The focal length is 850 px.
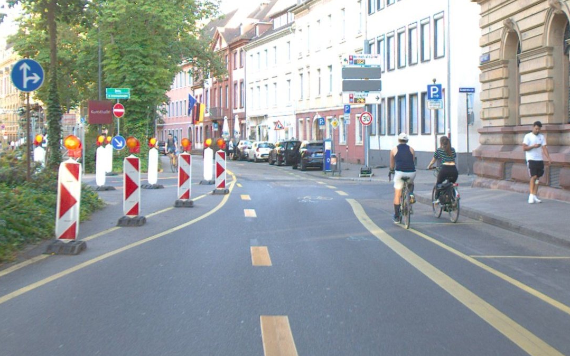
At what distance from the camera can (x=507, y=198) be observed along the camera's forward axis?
2027 cm

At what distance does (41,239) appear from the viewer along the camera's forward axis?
1255 cm

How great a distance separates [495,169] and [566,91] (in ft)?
13.9

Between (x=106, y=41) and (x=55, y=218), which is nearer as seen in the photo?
(x=55, y=218)

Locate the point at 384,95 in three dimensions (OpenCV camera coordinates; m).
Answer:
(5.69, -4.51, 48.53)

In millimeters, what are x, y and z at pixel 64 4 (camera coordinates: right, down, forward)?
(-5035, -3780, 19576)

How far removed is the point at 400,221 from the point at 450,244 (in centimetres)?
309

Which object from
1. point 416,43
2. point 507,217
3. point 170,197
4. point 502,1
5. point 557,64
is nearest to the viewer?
point 507,217

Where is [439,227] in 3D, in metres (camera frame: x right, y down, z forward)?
(2.81, 0.86, 15.49)

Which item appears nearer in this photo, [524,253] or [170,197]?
[524,253]

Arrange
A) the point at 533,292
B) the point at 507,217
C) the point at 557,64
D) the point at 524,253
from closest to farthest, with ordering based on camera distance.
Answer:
the point at 533,292
the point at 524,253
the point at 507,217
the point at 557,64

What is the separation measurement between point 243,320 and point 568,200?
510 inches

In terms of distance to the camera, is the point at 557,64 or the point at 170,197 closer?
the point at 557,64

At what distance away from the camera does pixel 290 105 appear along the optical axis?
70.7 m

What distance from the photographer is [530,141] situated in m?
19.3

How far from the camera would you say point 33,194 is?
50.0ft

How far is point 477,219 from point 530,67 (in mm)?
6098

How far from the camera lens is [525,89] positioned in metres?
22.2

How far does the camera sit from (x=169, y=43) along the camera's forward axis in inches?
1913

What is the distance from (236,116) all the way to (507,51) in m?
53.4

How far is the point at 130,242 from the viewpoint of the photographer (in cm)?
1238

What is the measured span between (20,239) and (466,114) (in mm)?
29335

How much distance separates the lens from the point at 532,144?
19.2 metres
